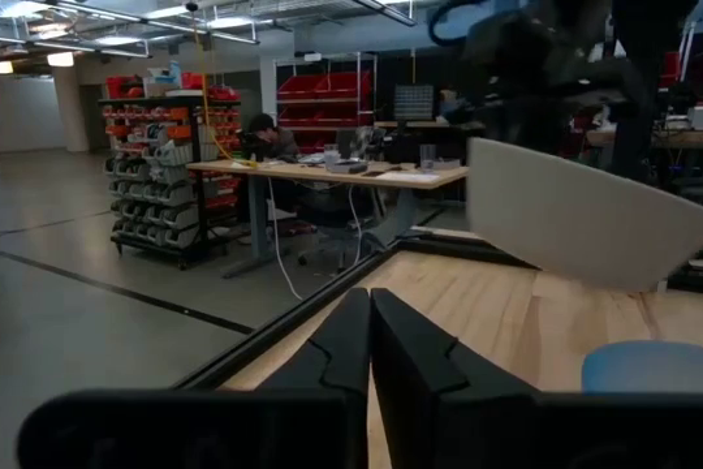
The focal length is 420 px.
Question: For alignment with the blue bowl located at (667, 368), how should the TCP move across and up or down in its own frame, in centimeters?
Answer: 27.0cm right, 16.9cm down

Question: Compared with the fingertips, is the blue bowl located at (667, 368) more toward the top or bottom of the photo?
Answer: bottom

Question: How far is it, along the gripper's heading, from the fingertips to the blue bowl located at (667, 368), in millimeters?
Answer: 201mm

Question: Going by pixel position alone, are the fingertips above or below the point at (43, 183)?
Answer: below

